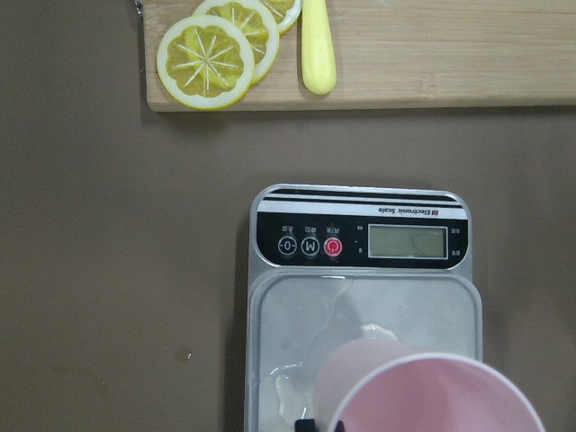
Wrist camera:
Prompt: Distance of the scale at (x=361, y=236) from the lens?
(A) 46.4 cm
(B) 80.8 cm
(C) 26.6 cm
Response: (C) 26.6 cm

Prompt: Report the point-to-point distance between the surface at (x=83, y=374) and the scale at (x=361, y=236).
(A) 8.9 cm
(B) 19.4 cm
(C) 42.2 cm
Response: (B) 19.4 cm

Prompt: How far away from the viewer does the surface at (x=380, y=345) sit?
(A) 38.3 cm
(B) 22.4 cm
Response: (B) 22.4 cm

